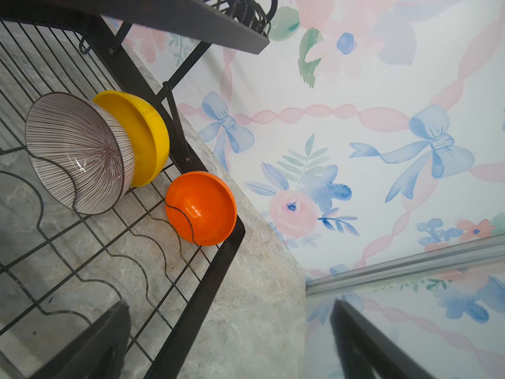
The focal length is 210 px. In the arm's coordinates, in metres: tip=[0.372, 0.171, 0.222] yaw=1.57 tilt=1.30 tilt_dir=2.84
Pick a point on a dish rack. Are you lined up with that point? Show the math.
Dish rack: pixel (42, 266)
Spot straight below the gripper: (71, 350)
Offset right in the image ≈ -0.053 m
Offset up in the image ≈ 0.062 m
Image right, in the arm's axes = (cos(yaw), sin(yaw)) = (cos(1.57), sin(1.57)) = (0.001, 1.000)
Image up, in the arm's axes = (-sin(yaw), cos(yaw)) = (-1.000, 0.001)
Move = offset right × image right + offset up × image up = -0.053 × (0.001, 1.000) + 0.062 × (-1.000, 0.001) = (-0.062, -0.053) m
New position = tip + move = (0.372, 0.171) + (-0.062, -0.053) = (0.310, 0.118) m
Distance to move = √((-0.062)² + (-0.053)²) = 0.082 m
Lined up (within 0.02 m)? 0.082 ≥ 0.02, so no
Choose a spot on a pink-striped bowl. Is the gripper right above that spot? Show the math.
Pink-striped bowl: pixel (75, 135)
Spot straight below the gripper: (71, 350)
Offset right in the image ≈ -0.088 m
Offset up in the image ≈ 0.179 m
Image right, in the arm's axes = (cos(yaw), sin(yaw)) = (cos(1.57), sin(1.57)) = (0.001, 1.000)
Image up, in the arm's axes = (-sin(yaw), cos(yaw)) = (-1.000, 0.001)
Move = offset right × image right + offset up × image up = -0.088 × (0.001, 1.000) + 0.179 × (-1.000, 0.001) = (-0.179, -0.088) m
New position = tip + move = (0.372, 0.171) + (-0.179, -0.088) = (0.193, 0.083) m
Distance to move = √((-0.179)² + (-0.088)²) = 0.199 m
Lined up (within 0.02 m)? 0.199 ≥ 0.02, so no
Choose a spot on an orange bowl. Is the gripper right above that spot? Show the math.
Orange bowl: pixel (198, 193)
Spot straight below the gripper: (71, 350)
Offset right in the image ≈ 0.074 m
Offset up in the image ≈ 0.184 m
Image right, in the arm's axes = (cos(yaw), sin(yaw)) = (cos(1.57), sin(1.57)) = (0.001, 1.000)
Image up, in the arm's axes = (-sin(yaw), cos(yaw)) = (-1.000, 0.001)
Move = offset right × image right + offset up × image up = 0.074 × (0.001, 1.000) + 0.184 × (-1.000, 0.001) = (-0.184, 0.074) m
New position = tip + move = (0.372, 0.171) + (-0.184, 0.074) = (0.188, 0.245) m
Distance to move = √((-0.184)² + 0.074²) = 0.198 m
Lined up (within 0.02 m)? 0.198 ≥ 0.02, so no
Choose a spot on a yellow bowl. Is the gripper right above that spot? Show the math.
Yellow bowl: pixel (137, 115)
Spot straight below the gripper: (71, 350)
Offset right in the image ≈ -0.050 m, ignoring height (the point only appears right of the landing spot because of the viewpoint)
Offset up in the image ≈ 0.195 m
Image right, in the arm's axes = (cos(yaw), sin(yaw)) = (cos(1.57), sin(1.57)) = (0.001, 1.000)
Image up, in the arm's axes = (-sin(yaw), cos(yaw)) = (-1.000, 0.001)
Move = offset right × image right + offset up × image up = -0.050 × (0.001, 1.000) + 0.195 × (-1.000, 0.001) = (-0.195, -0.050) m
New position = tip + move = (0.372, 0.171) + (-0.195, -0.050) = (0.177, 0.121) m
Distance to move = √((-0.195)² + (-0.050)²) = 0.201 m
Lined up (within 0.02 m)? 0.201 ≥ 0.02, so no
